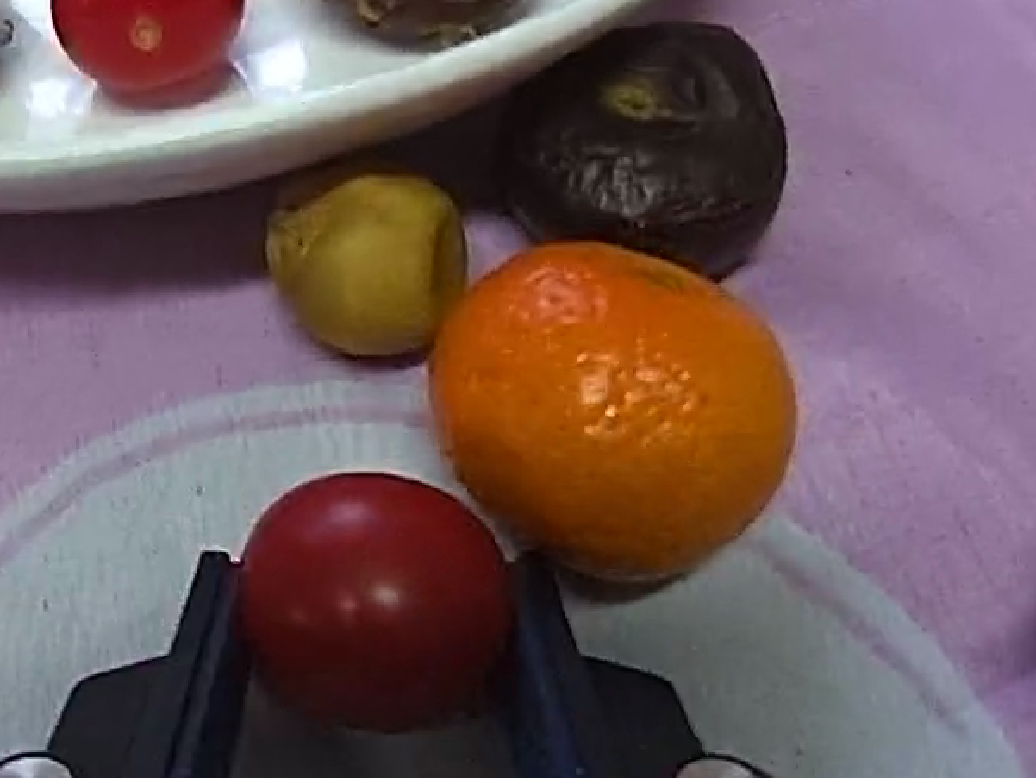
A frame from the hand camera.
- What's the actual width across the orange seen at (609, 401) (inches)?
- 1.7 in
- Does the yellow-green fruit seen at (369, 254) fit in 2 in of space side to side?
- yep
- Please tell me the depth of the yellow-green fruit seen at (369, 254) as seen from the camera. [inches]
- 5.3 in
- How far does the orange seen at (609, 401) lie from the point of view of this shot (inches)?
- 4.3 in
